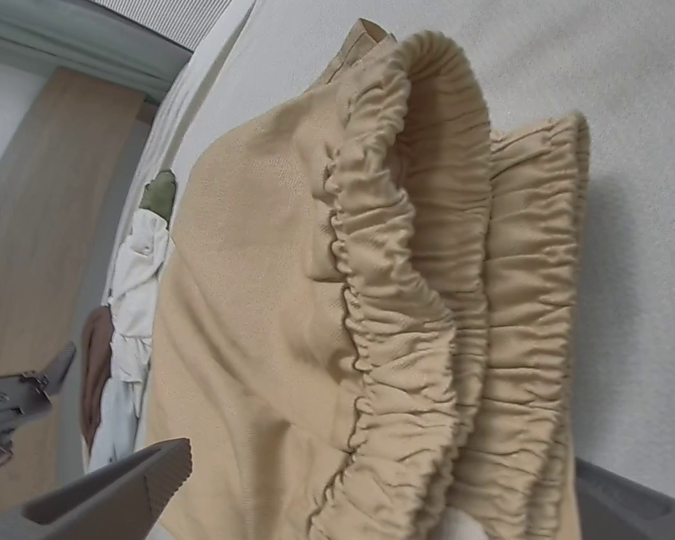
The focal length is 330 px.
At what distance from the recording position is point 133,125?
112.6 centimetres

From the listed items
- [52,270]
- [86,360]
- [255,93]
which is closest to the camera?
[255,93]

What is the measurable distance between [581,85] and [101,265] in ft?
3.840

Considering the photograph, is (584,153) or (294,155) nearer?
(584,153)

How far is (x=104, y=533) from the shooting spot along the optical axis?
0.047m

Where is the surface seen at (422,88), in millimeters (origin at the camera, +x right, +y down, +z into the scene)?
(20, -42, 71)

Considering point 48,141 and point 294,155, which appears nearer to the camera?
point 294,155

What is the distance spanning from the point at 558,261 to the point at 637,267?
0.028 m

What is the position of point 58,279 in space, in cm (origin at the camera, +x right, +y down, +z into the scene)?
(-82.4, 2.5, 81.3)

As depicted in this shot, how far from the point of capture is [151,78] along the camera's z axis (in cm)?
109.6

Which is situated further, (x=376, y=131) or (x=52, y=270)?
(x=52, y=270)

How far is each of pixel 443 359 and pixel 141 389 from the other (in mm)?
439

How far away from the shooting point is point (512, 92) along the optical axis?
104 mm

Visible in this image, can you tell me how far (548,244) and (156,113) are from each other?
1.539 meters

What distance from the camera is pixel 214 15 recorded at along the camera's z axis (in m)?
0.977

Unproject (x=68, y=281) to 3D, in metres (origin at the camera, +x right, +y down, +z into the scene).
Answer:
(-0.801, 0.029, 0.831)

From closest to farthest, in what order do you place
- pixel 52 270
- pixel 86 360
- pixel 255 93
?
1. pixel 255 93
2. pixel 86 360
3. pixel 52 270

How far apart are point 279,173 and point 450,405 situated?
0.381 feet

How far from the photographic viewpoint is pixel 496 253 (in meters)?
0.072

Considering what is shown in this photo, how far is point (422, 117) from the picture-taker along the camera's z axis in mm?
74

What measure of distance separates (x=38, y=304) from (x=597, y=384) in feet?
3.786

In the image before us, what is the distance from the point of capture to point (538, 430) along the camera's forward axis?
0.061 meters

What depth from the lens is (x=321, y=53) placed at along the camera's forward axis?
227mm
